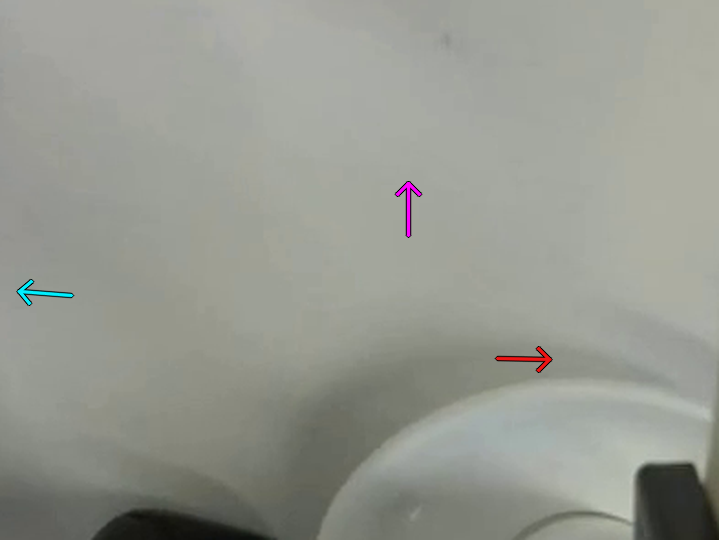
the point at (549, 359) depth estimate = 0.278 meters.
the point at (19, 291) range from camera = 0.292 meters.
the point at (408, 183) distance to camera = 0.264 meters.
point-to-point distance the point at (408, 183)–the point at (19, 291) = 0.088 meters.
